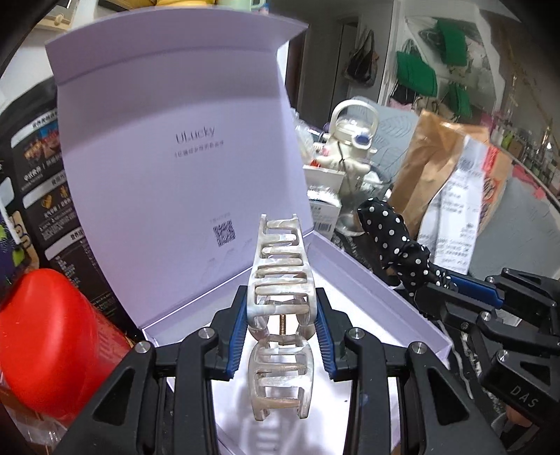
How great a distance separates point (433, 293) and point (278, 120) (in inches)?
7.99

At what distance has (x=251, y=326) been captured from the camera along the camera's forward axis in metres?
0.10

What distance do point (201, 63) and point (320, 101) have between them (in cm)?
333.3

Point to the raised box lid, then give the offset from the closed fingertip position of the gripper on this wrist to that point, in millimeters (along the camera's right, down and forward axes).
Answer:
(182, 140), offset (-76, -111, 15)

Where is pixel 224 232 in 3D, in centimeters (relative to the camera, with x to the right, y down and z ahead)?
(-4.9, -0.4, 18.7)

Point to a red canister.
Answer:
(46, 343)

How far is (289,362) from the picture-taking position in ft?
0.36

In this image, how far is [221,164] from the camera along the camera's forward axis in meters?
0.17

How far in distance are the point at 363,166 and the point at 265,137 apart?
0.23 meters

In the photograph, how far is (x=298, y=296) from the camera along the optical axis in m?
0.10

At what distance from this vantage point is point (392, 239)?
0.361ft

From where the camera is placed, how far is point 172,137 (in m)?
0.14

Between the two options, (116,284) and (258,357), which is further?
(116,284)

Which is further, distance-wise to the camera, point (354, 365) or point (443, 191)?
point (443, 191)

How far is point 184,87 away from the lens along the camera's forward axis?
133mm

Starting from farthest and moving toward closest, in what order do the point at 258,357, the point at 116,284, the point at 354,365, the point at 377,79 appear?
the point at 377,79 → the point at 116,284 → the point at 258,357 → the point at 354,365

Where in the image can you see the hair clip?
[280,287]

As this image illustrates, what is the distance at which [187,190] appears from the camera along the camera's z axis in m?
0.16

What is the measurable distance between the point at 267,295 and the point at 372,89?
2.15 meters

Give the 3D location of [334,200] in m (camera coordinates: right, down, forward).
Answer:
(0.078, -0.052, 0.294)
